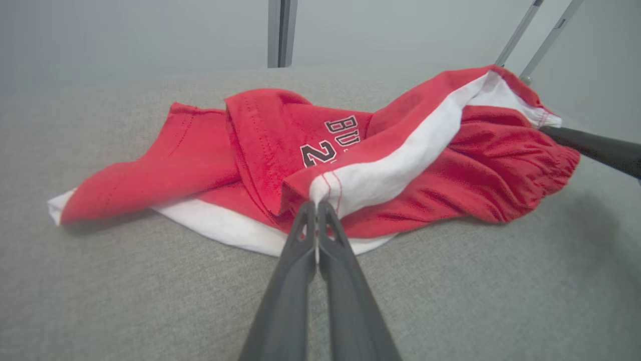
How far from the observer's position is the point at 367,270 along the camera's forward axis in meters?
0.148

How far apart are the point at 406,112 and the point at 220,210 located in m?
0.140

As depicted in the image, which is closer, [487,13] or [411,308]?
[411,308]

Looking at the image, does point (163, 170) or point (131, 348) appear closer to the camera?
point (131, 348)

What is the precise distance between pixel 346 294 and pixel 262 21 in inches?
25.10

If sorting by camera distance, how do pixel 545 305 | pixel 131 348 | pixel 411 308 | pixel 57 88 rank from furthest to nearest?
pixel 57 88
pixel 545 305
pixel 411 308
pixel 131 348

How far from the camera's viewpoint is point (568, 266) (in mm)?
186

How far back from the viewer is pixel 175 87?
0.258 m

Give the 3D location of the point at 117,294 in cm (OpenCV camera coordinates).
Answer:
(-9.8, 4.9, 11.5)

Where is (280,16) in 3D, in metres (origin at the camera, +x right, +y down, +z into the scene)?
(-0.092, -0.402, 0.552)

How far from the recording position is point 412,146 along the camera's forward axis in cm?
13.9

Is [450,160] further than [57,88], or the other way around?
[57,88]

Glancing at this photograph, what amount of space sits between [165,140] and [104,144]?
44 millimetres

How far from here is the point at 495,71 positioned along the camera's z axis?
0.196 meters

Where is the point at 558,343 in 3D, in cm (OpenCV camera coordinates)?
(15.1, 9.6, 14.7)

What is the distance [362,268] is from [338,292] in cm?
8.6

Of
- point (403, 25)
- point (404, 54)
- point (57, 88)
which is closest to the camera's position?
point (57, 88)

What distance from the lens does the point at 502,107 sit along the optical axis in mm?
205

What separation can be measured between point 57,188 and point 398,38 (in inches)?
33.71

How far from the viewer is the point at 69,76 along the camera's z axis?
0.431 metres

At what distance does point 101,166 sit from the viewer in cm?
16.3

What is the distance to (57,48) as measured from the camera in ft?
1.296

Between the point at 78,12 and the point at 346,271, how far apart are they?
60.6cm
